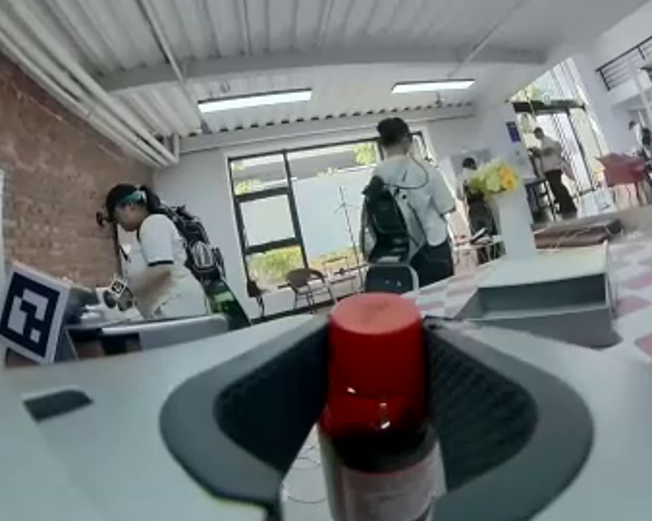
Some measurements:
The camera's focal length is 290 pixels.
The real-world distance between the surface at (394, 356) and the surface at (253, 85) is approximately 12.2 ft.
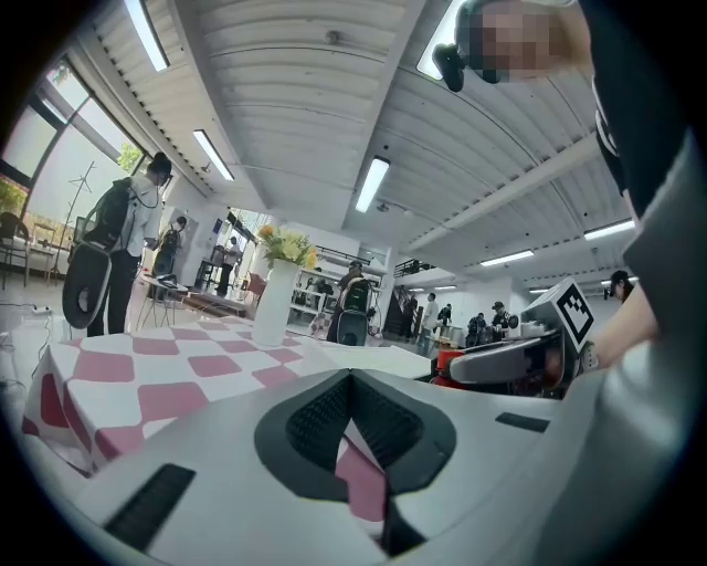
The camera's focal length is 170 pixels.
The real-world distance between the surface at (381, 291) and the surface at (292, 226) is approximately 9.1 ft.
